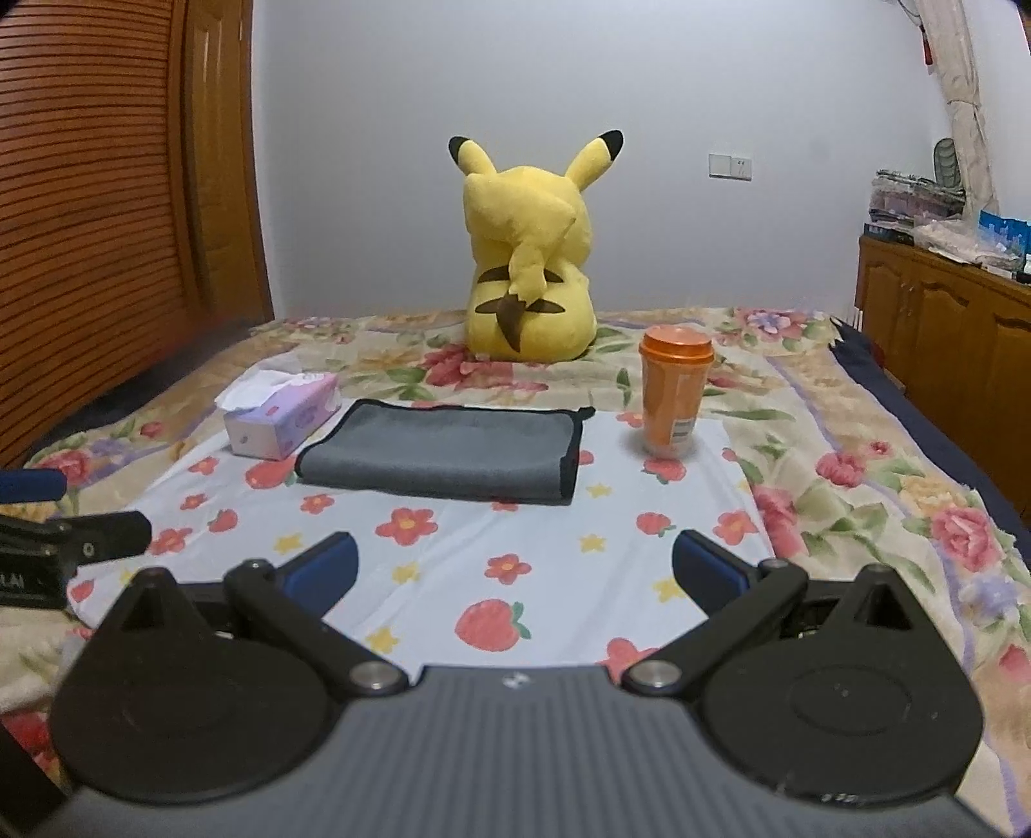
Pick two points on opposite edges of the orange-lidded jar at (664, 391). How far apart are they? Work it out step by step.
Physical size ≈ 6.5 cm
Endpoints: (642, 391), (703, 391)
Apparent size = 703 - 642 = 61 px
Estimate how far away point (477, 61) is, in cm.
140.7
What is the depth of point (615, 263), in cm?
170.8
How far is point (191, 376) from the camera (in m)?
0.770
